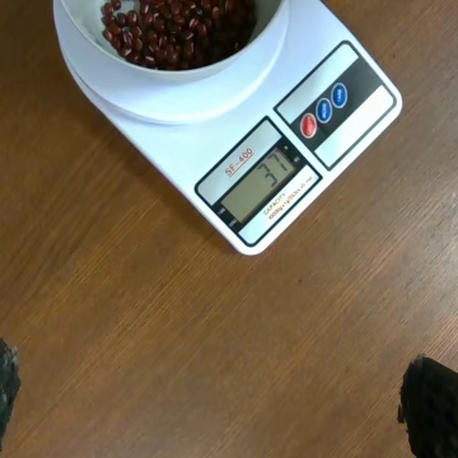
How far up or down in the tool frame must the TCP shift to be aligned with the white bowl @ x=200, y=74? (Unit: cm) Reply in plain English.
For the arm to point straight at the white bowl @ x=200, y=74, its up/down shift in the end effector's frame is 5.1 cm up.
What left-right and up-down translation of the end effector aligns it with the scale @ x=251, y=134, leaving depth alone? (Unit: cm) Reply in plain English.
Lining up the fingers on the scale means moving them 2.3 cm to the right and 1.0 cm up.
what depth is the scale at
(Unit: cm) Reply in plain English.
From where the picture was taken, the scale is about 26.8 cm away.
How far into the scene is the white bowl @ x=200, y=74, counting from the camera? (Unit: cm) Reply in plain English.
The white bowl sits 21.2 cm from the camera.
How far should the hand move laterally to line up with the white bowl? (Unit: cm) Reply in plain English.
Seen from the wrist camera, the white bowl is offset from the fingertips by 0.8 cm to the left.
